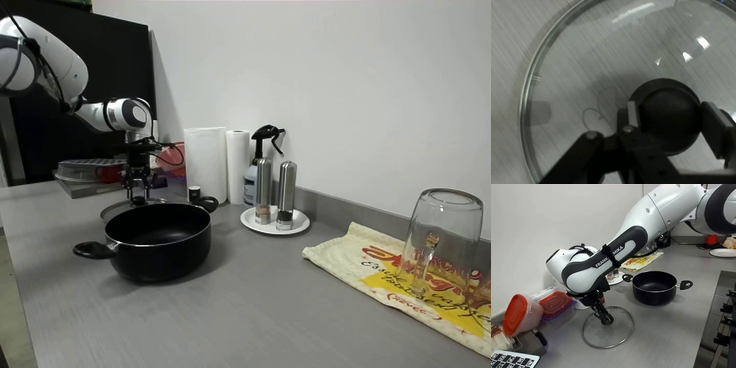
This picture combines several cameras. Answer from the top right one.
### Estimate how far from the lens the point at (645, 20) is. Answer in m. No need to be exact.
0.22

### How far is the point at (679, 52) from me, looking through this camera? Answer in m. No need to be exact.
0.22

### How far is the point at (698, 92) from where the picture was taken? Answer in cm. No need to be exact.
21

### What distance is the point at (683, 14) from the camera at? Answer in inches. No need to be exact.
9

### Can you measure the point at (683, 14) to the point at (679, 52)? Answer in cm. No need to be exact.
4

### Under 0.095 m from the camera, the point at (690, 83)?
no

